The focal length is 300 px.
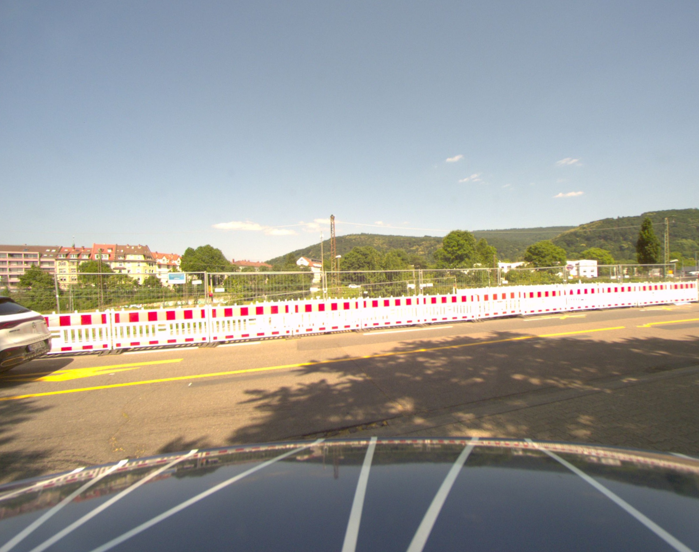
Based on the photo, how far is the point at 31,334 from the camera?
6.04 metres

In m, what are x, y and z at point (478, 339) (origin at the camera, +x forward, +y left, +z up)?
(7.93, -3.60, -1.77)

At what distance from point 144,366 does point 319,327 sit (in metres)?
4.54

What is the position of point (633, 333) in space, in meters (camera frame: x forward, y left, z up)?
(7.70, -8.01, -1.60)

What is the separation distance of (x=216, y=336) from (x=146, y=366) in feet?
10.8

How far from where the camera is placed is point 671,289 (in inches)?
510

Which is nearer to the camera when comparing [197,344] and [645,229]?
[197,344]

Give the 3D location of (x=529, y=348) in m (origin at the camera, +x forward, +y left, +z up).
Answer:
(6.95, -4.45, -1.78)

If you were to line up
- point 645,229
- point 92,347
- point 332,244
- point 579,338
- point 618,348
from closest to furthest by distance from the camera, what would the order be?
point 618,348
point 579,338
point 92,347
point 645,229
point 332,244

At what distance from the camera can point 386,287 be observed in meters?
27.2

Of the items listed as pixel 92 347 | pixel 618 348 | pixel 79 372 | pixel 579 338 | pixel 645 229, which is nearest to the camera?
pixel 618 348

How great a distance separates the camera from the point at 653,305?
13.3 meters

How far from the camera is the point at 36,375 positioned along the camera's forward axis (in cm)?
680

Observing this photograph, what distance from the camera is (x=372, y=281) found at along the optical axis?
27.1 meters

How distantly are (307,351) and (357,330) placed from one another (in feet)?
7.24

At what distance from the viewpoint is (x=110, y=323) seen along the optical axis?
7974 mm

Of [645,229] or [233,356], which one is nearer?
[233,356]

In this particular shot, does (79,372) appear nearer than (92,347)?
Yes

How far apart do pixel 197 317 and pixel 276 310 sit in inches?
79.6

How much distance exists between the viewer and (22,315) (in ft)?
21.1

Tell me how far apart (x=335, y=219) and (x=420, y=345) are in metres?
30.9

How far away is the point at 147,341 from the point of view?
10151 millimetres

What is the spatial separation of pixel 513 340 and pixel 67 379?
398 inches
